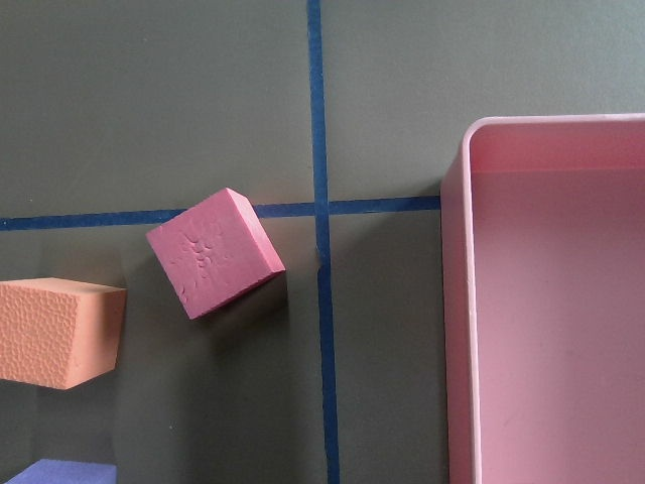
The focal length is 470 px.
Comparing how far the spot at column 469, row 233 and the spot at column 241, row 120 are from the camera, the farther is the spot at column 241, row 120.
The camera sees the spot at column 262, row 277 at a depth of 28.7cm.
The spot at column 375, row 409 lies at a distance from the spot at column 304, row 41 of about 27.7cm.
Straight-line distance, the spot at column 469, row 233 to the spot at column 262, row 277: 12.5cm.
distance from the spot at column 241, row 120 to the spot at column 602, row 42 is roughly 27.0cm
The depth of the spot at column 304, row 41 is 34.9cm.
